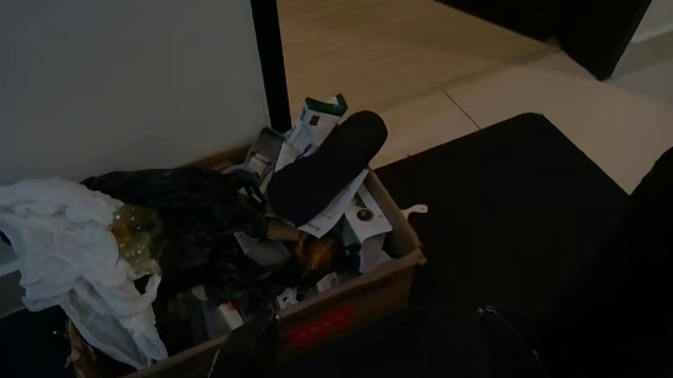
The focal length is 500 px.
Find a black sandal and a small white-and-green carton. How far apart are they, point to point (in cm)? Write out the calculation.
Black sandal: at (327, 166), depth ≈ 70.7 cm
Small white-and-green carton: at (315, 115), depth ≈ 69.6 cm
Offset across the image ≈ 7.2 cm
Depth offset = 70.7 - 69.6 = 1.1 cm
Straight-line distance = √(offset across the image² + depth offset²) = √(7.2² + 1.1²) = 7.3 cm
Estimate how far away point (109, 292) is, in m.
0.558
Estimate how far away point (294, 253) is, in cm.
65.1
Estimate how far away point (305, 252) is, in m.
0.663
